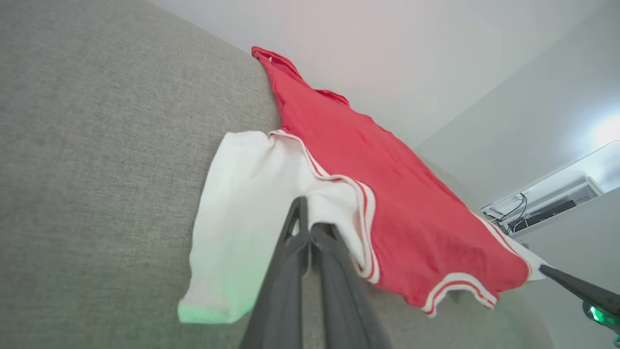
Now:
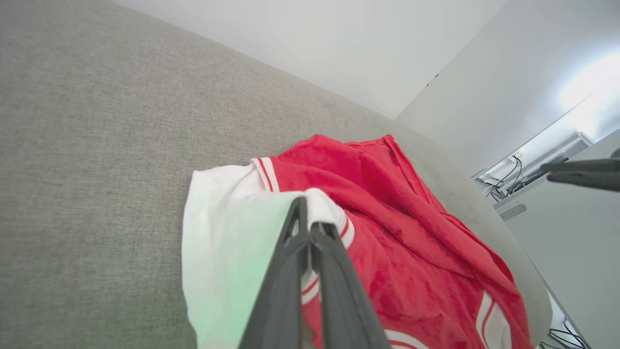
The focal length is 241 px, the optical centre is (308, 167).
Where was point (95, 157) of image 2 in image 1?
[132, 213]
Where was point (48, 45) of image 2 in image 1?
[82, 57]
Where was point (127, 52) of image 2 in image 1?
[170, 70]
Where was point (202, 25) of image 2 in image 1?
[238, 36]
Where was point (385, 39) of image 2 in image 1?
[419, 70]
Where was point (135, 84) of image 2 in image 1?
[178, 113]
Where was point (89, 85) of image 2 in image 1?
[128, 112]
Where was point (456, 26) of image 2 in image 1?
[491, 65]
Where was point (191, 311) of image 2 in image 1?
out of view
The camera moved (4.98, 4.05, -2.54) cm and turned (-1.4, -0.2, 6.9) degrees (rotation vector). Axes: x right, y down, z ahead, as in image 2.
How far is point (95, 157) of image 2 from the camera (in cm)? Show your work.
Match in image 1: (132, 213)
Lens distortion: small
Corrected for the turn = (132, 213) rotated by (1.4, 0.2, -6.9) degrees = (141, 227)
Parallax in y = 227 − 157 = 70 px
Pixels from centre = 227 − 167 = 60 px
Depth = (focal length × move down − pixels from centre × move ahead) / parallax = (241 × 4.05 − 60 × (-2.54)) / 70 = (976.05 − (-152.4)) / 70 = 1128.45 / 70 = 16.1 cm
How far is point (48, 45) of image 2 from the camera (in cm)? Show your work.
Match in image 1: (82, 57)
Lens distortion: too large to triangulate
Depth by eye ≈ 19.4 cm
